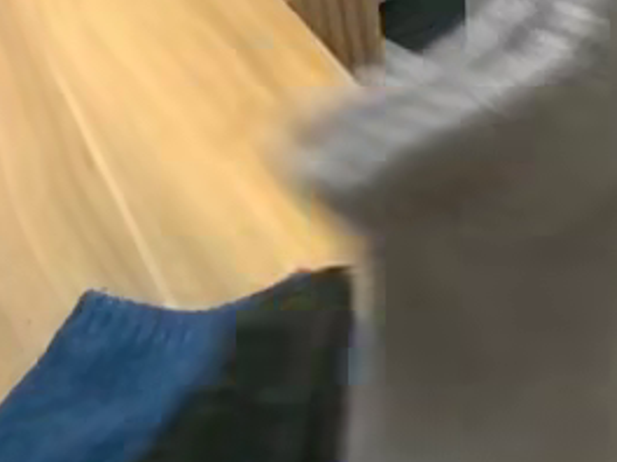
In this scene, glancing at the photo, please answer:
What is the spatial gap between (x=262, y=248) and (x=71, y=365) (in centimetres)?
6.7

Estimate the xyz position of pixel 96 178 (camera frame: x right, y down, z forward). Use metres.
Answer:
(-0.073, -0.019, 0.332)

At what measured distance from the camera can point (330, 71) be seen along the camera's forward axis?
0.360 meters

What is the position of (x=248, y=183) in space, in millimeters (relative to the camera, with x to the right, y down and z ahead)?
(-20, -17, 323)

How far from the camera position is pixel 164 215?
1.035 ft

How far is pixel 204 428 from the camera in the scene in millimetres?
73

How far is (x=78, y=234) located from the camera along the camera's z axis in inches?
12.36

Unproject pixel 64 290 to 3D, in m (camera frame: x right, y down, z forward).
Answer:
(-0.074, 0.018, 0.298)

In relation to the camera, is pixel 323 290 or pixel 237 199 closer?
pixel 323 290

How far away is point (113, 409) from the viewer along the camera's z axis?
259mm

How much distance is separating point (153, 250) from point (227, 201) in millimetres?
30

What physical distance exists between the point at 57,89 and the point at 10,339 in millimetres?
120

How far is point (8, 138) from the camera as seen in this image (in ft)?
1.152

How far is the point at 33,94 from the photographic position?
36.7 centimetres

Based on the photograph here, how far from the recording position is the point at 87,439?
253mm

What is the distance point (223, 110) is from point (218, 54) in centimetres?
3.5

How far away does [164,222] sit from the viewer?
31.3 centimetres

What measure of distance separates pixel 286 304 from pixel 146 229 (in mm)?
226

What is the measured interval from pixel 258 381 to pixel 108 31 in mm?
337
